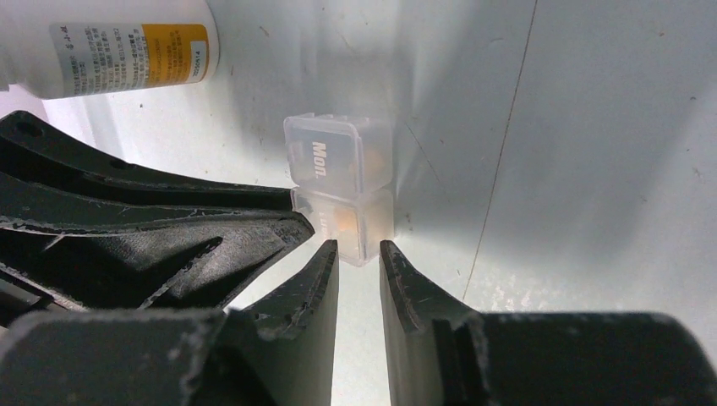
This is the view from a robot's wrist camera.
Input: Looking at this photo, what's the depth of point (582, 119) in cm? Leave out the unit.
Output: 9.7
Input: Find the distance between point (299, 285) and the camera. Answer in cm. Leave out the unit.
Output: 9.4
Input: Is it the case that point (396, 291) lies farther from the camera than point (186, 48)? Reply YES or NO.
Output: NO
